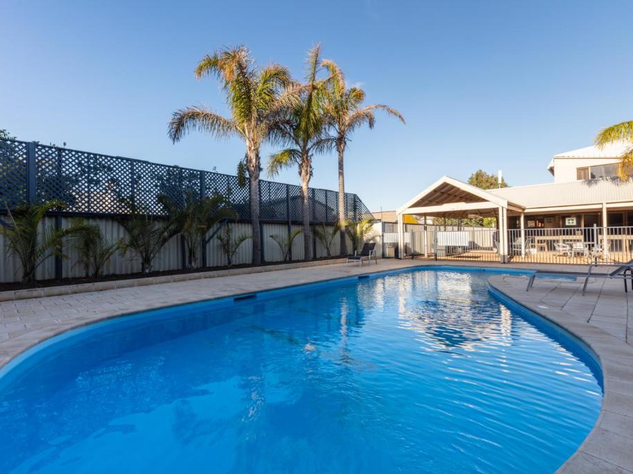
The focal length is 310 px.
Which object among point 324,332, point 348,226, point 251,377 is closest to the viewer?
point 251,377

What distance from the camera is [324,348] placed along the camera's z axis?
14.2 ft

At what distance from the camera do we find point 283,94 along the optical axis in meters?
11.2

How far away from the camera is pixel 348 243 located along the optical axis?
54.7 feet

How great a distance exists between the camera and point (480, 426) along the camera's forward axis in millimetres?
2533

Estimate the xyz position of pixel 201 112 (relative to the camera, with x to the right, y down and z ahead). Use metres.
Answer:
(-3.98, -4.29, 10.57)

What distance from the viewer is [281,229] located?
13995 millimetres

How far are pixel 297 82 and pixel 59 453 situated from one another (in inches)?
488

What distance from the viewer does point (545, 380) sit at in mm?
3256

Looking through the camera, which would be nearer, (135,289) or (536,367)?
(536,367)

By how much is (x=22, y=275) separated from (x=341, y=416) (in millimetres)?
8412

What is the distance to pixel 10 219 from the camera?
695 centimetres

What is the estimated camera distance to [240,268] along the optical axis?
10836 mm

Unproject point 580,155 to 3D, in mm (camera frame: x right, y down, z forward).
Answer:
(16419, -5082, 20064)

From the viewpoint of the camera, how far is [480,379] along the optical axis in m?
3.33

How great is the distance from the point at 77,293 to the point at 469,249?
68.3 ft

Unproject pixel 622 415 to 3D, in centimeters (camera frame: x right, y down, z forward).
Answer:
(198, 116, 210)

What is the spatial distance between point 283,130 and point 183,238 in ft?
20.9

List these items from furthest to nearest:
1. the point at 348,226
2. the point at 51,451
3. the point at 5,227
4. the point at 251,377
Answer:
the point at 348,226, the point at 5,227, the point at 251,377, the point at 51,451

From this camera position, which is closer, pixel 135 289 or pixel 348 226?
pixel 135 289

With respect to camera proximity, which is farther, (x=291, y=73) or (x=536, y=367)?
(x=291, y=73)

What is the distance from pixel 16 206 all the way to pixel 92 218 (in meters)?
1.65

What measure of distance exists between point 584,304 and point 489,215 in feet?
46.2
